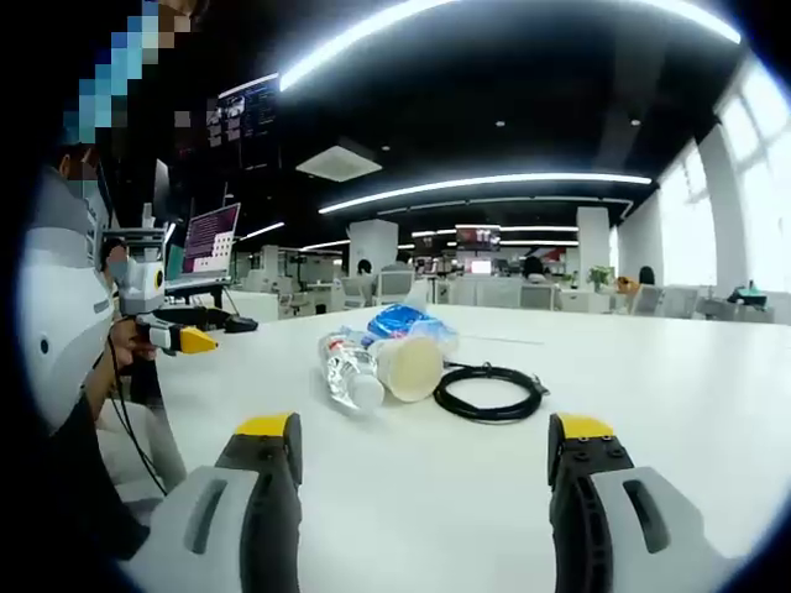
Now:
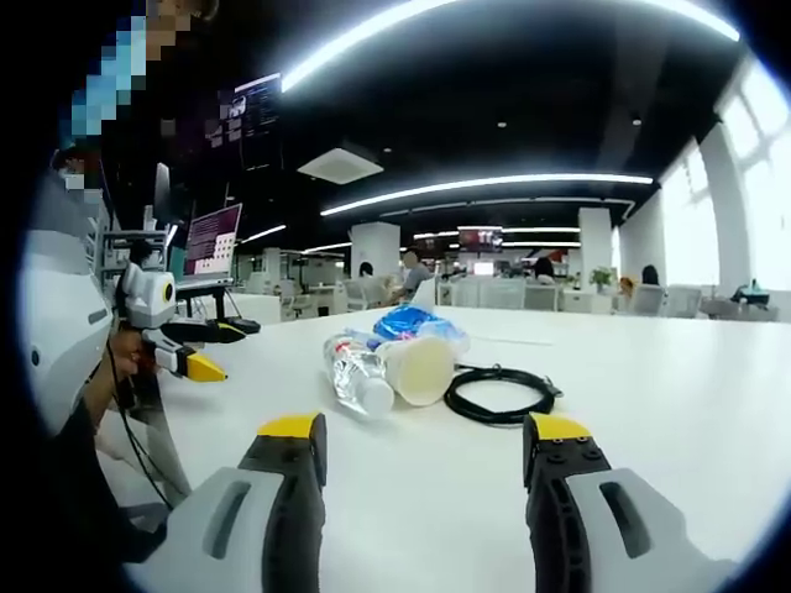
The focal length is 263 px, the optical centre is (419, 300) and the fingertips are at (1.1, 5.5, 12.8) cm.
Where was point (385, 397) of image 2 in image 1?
[376, 393]
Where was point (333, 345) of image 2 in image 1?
[327, 342]
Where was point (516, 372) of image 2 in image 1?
[505, 370]
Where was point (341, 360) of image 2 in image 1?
[335, 357]
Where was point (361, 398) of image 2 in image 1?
[352, 394]
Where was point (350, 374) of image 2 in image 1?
[343, 371]
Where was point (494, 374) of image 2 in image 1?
[484, 372]
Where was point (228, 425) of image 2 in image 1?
[224, 419]
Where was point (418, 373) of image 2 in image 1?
[408, 371]
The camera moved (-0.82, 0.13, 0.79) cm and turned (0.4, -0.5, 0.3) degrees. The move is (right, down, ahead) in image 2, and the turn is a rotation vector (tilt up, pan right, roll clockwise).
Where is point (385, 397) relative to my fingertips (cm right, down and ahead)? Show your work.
In image 1: (376, 393)
Lens distortion: small
Corrected for the turn = (376, 393) rotated by (-0.4, 0.5, -0.3) degrees = (379, 395)
Shift in x = 379 − 385 = -6 px, too small to triangulate
Estimated depth ≈ 22.8 cm
Right of the camera ≈ -3.1 cm
Down from the camera ≈ 8.9 cm
Offset = (right, down, depth) − fingertips = (-3.1, 8.9, 22.8) − (1.1, 5.5, 12.8) = (-4.2, 3.4, 10.0) cm
Between the fingers? no
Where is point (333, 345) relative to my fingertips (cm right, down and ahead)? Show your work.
In image 1: (327, 342)
Lens distortion: small
Corrected for the turn = (327, 342) rotated by (-0.4, 0.5, -0.3) degrees = (330, 344)
Shift in x = 330 − 333 = -3 px, too small to triangulate
Estimated depth ≈ 32.0 cm
Right of the camera ≈ -11.1 cm
Down from the camera ≈ 5.7 cm
Offset = (right, down, depth) − fingertips = (-11.1, 5.7, 32.0) − (1.1, 5.5, 12.8) = (-12.2, 0.2, 19.2) cm
Between the fingers? no
